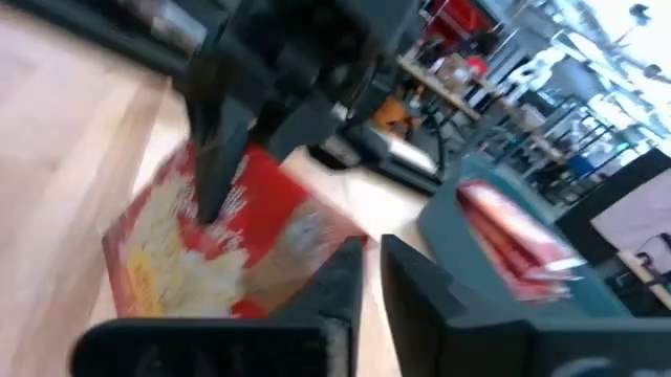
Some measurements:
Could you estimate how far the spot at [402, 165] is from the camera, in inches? I'd estimate 23.1 inches.
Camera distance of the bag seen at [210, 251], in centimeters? It's about 14.9 centimeters away.
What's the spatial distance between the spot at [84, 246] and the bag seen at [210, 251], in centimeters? About 11.2 centimeters, straight-line.
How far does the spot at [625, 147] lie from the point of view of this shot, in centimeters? 480.7 centimeters.
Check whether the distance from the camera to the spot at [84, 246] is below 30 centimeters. yep
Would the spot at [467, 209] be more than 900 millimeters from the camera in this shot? nope
